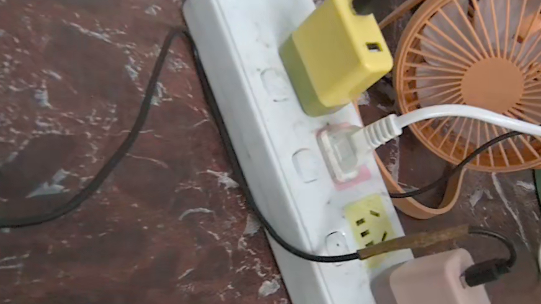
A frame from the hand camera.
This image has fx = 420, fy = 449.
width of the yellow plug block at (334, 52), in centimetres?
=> 5.0
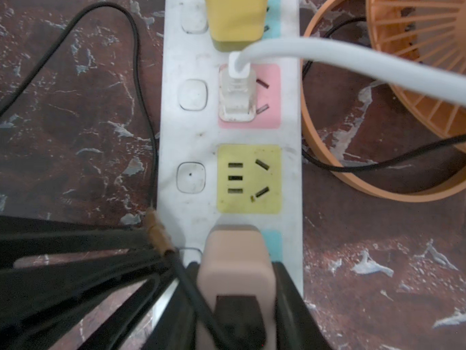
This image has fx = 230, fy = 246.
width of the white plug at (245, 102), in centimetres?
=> 1.8
